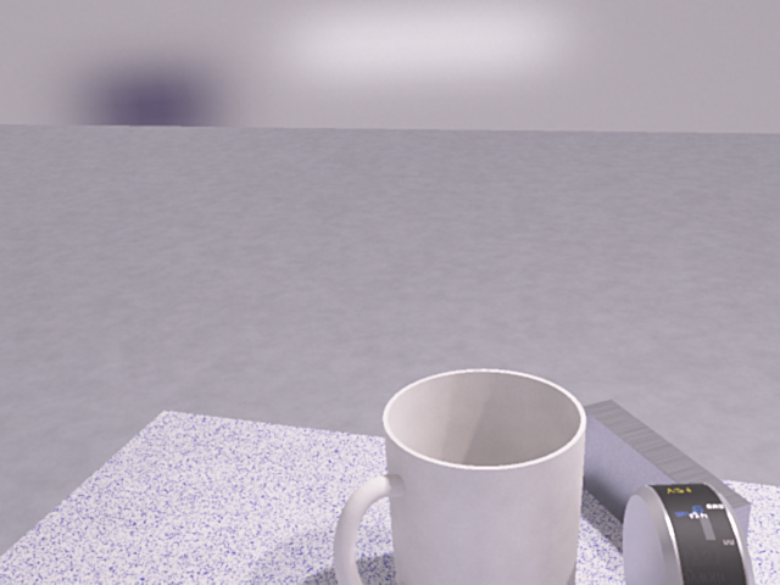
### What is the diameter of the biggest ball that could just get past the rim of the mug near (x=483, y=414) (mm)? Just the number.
90

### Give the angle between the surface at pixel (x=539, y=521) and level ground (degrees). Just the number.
89

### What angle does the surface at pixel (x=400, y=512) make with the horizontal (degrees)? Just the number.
89

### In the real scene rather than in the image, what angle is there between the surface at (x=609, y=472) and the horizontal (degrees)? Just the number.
90

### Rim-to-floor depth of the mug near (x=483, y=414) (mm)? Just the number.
104

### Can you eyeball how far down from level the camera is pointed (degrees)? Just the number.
21

